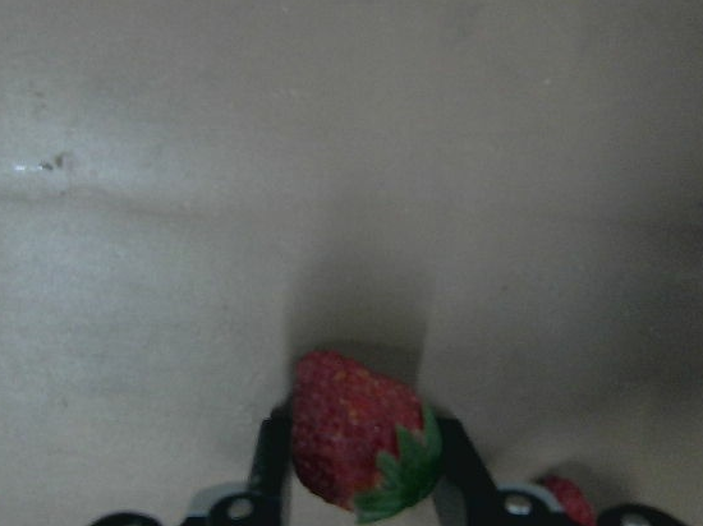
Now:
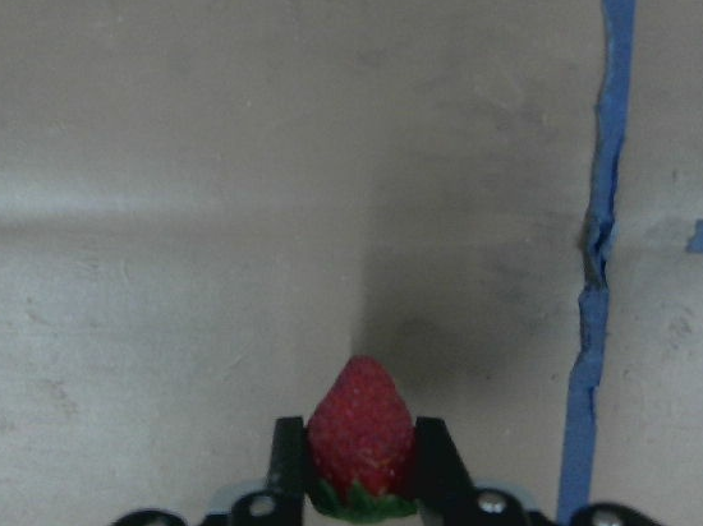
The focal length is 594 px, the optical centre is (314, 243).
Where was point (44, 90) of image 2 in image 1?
[268, 38]
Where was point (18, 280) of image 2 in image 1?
[210, 281]
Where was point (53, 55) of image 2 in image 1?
out of view
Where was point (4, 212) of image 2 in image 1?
[200, 196]
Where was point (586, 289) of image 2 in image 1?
out of view
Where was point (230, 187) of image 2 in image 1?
[498, 187]
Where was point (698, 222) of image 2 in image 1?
out of view
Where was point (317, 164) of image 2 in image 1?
[617, 166]
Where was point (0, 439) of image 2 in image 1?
[170, 461]
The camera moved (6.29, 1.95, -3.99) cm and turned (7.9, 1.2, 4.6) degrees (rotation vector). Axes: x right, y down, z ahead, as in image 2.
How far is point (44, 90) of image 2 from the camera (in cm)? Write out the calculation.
Match in image 1: (268, 38)
Lens distortion: small
Without the rotation = (268, 38) rotated by (-7.9, -1.2, -4.6) degrees = (245, 130)
Disparity in x = 245 − 44 = 201 px
Pixels from centre = 245 − 314 = -69 px
Depth = (focal length × move right − pixels from centre × move ahead) ÷ disparity = (594 × 6.29 − (-69) × (-3.99)) ÷ 201 = (3736.26 − 275.31) ÷ 201 = 3460.95 ÷ 201 = 17.2 cm
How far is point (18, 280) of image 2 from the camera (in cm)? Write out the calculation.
Match in image 1: (210, 281)
Lens distortion: small
Without the rotation = (210, 281) rotated by (-7.9, -1.2, -4.6) degrees = (202, 374)
Disparity in x = 202 − 18 = 184 px
Pixels from centre = 202 − 314 = -112 px
Depth = (focal length × move right − pixels from centre × move ahead) ÷ disparity = (594 × 6.29 − (-112) × (-3.99)) ÷ 184 = (3736.26 − 446.88) ÷ 184 = 3289.38 ÷ 184 = 17.9 cm
